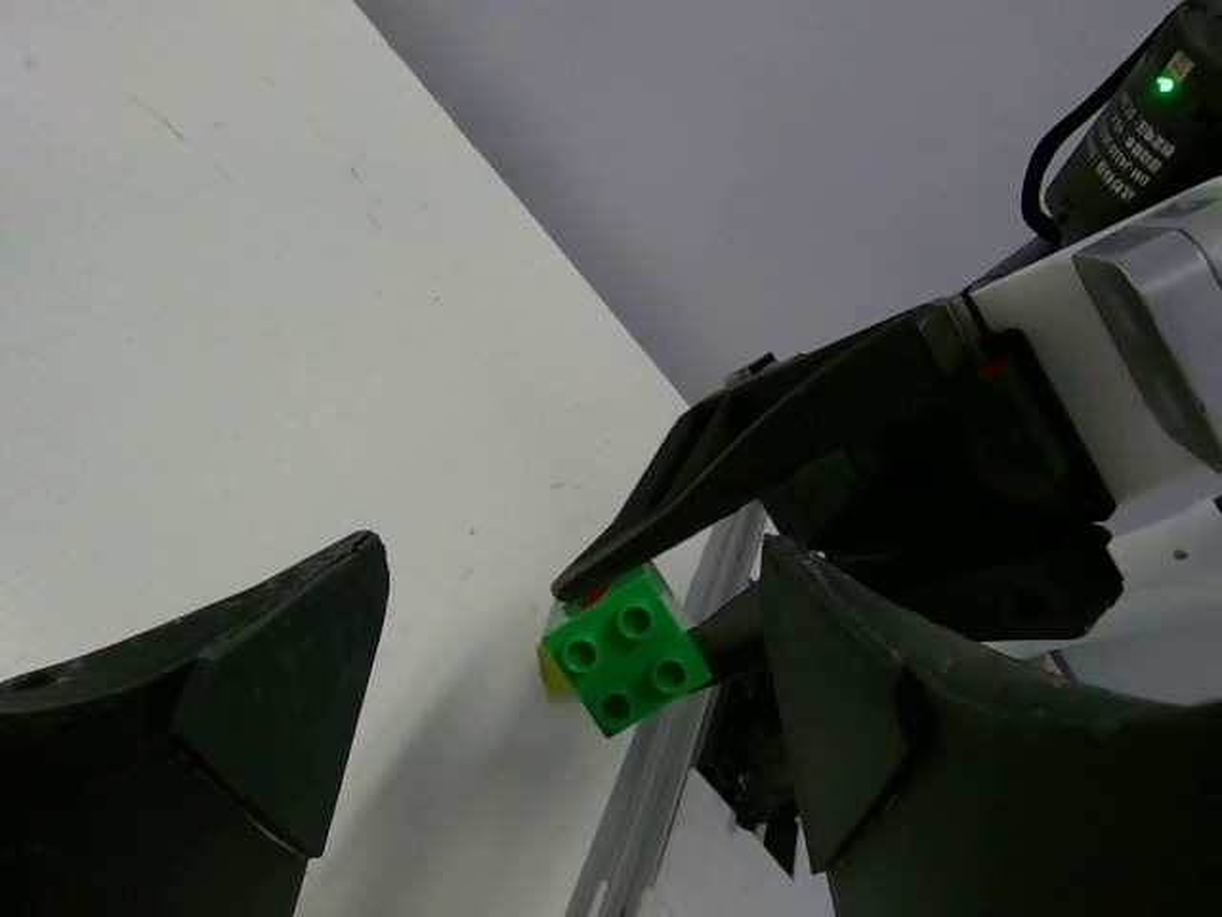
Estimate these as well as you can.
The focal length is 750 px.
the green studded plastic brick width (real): 3.1 cm
